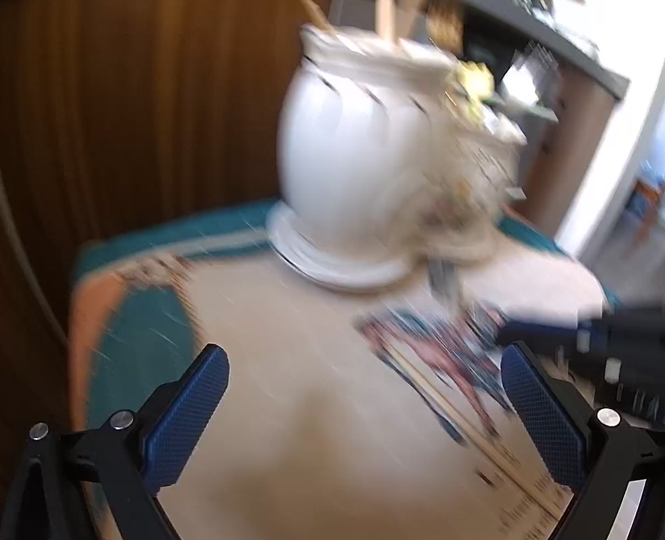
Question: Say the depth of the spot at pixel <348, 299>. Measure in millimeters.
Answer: ~219 millimeters

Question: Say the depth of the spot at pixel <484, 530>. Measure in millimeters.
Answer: ~113 millimeters

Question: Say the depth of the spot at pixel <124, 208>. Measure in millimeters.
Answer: ~409 millimeters

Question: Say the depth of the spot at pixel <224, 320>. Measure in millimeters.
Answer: ~188 millimeters

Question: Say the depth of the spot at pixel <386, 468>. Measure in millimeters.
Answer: ~138 millimeters

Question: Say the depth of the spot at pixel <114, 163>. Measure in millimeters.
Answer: ~363 millimeters

